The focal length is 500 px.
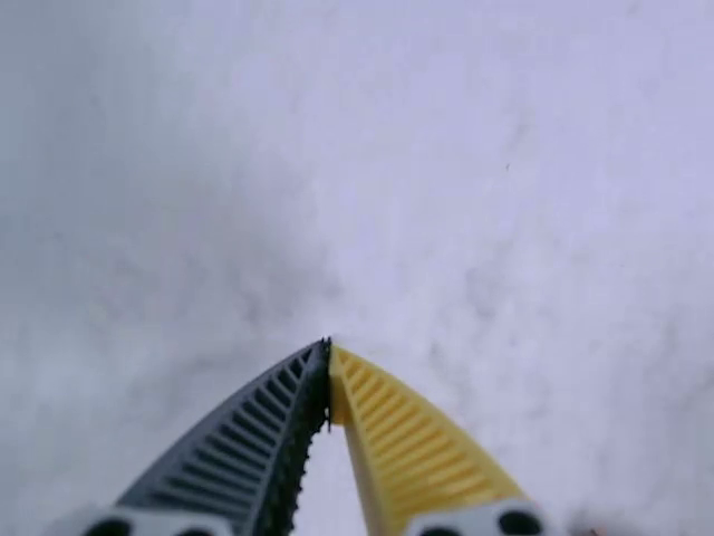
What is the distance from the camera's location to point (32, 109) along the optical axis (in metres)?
0.137

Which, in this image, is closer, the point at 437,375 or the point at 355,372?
the point at 355,372

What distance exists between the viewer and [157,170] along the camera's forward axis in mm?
140

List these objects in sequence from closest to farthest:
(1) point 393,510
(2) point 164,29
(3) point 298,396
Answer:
(1) point 393,510 → (3) point 298,396 → (2) point 164,29

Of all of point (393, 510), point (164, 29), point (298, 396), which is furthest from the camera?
point (164, 29)

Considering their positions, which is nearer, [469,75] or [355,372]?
[355,372]

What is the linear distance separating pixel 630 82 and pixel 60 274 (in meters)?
0.170

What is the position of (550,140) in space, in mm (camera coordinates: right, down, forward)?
(55, -37, 145)

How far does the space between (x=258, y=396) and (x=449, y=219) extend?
0.240 feet

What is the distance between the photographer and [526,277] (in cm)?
14.6

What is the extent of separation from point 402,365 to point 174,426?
6.7 centimetres

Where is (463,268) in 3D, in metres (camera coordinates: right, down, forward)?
(0.031, 0.000, 0.145)

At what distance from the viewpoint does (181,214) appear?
0.141m

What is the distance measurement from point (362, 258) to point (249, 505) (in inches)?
3.04

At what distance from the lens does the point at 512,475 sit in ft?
0.490

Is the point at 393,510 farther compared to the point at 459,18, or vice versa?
the point at 459,18

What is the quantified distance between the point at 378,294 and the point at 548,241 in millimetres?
51

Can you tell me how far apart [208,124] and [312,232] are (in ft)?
0.136

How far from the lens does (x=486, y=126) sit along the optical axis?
0.471 feet

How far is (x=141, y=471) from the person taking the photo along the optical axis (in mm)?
144

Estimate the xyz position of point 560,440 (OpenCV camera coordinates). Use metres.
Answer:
(0.060, 0.050, 0.149)

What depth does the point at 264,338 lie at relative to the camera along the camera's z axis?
0.144 m

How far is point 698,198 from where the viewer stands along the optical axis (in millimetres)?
148
